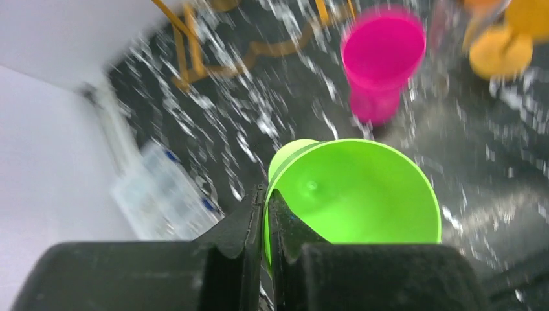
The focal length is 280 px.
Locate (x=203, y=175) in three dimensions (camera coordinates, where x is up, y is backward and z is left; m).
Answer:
(-0.032, -0.521, 0.122)

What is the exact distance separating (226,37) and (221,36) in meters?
0.014

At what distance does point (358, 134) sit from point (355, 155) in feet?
1.022

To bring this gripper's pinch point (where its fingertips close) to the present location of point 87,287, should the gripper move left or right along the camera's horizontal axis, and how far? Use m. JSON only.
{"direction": "left", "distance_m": 0.018}

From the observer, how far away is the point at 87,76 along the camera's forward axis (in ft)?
2.104

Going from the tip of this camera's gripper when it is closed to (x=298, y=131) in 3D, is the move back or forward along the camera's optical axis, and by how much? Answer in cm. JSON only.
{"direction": "forward", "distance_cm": 32.6}

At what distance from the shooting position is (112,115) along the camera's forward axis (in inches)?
24.67

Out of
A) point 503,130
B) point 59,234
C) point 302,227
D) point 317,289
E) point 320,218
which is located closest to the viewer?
point 317,289

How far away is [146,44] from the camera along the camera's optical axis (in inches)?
24.08

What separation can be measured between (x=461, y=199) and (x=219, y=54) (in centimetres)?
48.0

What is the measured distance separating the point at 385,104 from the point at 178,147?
1.244 feet

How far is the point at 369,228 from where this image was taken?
162mm

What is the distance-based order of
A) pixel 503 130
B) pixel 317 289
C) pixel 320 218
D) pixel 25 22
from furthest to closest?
pixel 25 22, pixel 503 130, pixel 320 218, pixel 317 289

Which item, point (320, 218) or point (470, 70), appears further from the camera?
point (470, 70)

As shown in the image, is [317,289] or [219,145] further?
[219,145]

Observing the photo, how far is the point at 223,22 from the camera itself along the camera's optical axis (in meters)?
0.557

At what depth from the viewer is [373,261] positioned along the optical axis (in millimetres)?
32

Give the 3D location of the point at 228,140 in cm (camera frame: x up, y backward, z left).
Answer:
(3.2, -51.4, 7.4)

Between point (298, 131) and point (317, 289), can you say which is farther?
point (298, 131)

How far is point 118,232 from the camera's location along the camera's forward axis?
21.51 inches

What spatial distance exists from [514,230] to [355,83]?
299 mm

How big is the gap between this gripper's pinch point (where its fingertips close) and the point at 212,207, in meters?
0.349

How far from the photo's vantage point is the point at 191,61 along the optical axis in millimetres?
565

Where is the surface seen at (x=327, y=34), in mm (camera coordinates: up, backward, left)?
(216, -484, -102)

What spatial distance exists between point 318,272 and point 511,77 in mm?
508

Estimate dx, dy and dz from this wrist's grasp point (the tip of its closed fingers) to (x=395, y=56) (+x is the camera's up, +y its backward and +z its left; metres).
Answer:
(0.141, -0.186, -0.155)

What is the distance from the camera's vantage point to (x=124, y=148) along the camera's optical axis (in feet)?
1.981
